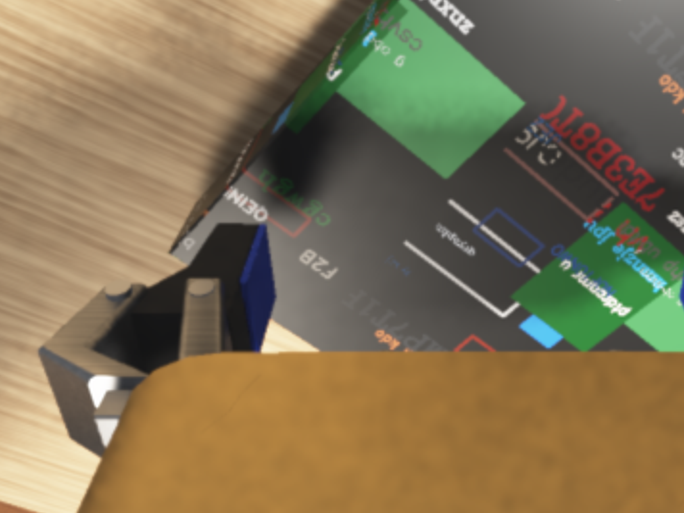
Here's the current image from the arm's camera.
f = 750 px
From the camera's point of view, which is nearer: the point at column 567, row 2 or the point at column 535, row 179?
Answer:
The point at column 567, row 2
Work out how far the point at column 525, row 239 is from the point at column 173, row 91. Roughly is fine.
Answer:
10 cm
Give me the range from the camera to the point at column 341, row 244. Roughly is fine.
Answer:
18 cm
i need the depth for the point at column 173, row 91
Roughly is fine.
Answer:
19 cm
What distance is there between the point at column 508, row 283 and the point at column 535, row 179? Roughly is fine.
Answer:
3 cm
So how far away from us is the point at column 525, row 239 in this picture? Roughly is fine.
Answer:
18 cm
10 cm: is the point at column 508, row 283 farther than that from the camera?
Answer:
Yes
